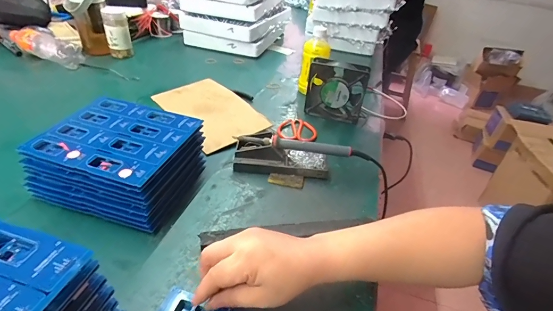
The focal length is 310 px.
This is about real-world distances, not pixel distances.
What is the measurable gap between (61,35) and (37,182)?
2.376ft

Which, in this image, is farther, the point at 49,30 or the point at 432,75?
the point at 432,75

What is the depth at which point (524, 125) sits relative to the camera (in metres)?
1.45

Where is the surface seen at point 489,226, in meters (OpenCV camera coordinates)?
(0.222, 0.074, 0.326)

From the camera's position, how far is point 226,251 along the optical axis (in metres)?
0.31

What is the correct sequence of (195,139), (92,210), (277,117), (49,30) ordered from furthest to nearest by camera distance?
(49,30)
(277,117)
(195,139)
(92,210)

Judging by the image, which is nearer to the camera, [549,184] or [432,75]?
[549,184]

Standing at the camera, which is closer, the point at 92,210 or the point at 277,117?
the point at 92,210

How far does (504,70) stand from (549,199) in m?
1.35

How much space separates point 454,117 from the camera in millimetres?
2562

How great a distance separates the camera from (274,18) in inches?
39.92

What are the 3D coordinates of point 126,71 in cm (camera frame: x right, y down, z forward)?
(-44.1, -24.8, 92.3)

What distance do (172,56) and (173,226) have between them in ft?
2.56

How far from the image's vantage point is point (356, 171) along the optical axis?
559 millimetres

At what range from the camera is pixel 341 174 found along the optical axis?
56.2 cm

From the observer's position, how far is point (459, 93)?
97.89 inches

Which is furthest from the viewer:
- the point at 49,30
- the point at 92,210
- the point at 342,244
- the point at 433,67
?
the point at 433,67

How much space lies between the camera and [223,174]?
0.53m

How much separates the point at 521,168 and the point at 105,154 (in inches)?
66.26

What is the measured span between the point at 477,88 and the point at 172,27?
2.31m

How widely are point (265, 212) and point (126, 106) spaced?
290 millimetres

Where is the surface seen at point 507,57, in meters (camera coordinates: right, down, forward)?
(1.560, -0.659, 2.116)

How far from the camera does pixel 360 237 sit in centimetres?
33.6
